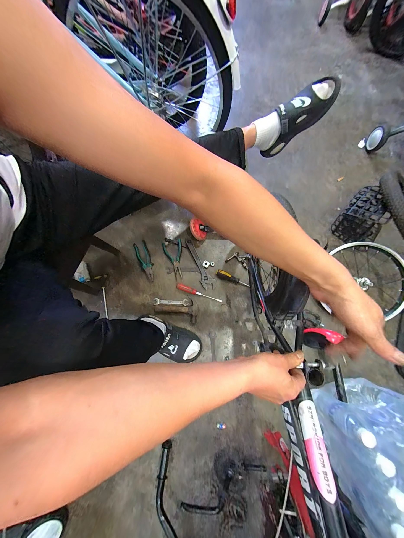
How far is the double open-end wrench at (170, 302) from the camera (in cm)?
72.1
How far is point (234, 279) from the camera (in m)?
0.72
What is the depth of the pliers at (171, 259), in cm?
76.4
